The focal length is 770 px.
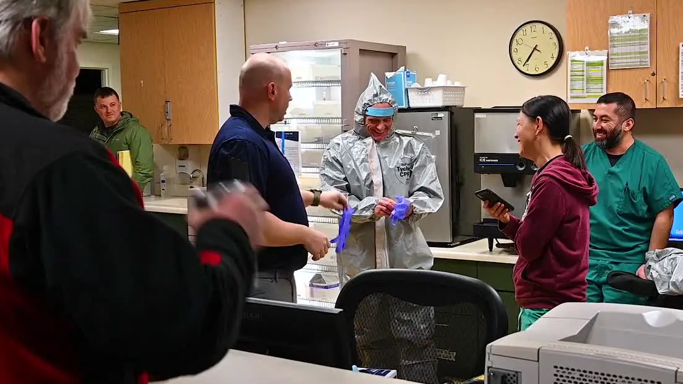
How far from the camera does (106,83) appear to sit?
913cm

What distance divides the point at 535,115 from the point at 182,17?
3.89 metres

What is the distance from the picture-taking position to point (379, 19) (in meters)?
5.41

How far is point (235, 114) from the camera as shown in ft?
9.53

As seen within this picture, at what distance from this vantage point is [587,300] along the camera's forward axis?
11.4ft

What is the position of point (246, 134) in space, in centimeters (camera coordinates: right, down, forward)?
(-34, -21, 275)

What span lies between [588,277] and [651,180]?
549mm

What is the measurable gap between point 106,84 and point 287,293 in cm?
697

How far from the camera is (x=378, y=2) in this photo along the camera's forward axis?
5393mm

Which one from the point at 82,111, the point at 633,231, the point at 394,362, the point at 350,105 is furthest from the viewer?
the point at 82,111

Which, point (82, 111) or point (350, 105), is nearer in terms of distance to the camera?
point (350, 105)

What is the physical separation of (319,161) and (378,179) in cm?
140

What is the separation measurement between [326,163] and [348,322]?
83.4 inches

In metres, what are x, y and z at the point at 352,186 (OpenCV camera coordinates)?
(0.06, -0.03, 4.10)

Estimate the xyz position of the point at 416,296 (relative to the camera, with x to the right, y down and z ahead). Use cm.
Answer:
(20, 28, 204)

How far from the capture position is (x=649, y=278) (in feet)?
10.9

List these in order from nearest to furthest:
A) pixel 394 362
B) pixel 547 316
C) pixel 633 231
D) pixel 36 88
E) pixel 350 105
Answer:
1. pixel 36 88
2. pixel 547 316
3. pixel 394 362
4. pixel 633 231
5. pixel 350 105

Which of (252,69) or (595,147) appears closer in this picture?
(252,69)

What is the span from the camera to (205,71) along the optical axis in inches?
235

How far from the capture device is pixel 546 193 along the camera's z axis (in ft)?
8.82

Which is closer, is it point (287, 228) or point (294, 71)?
point (287, 228)

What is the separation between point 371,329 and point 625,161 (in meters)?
2.14

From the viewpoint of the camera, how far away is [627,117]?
370cm
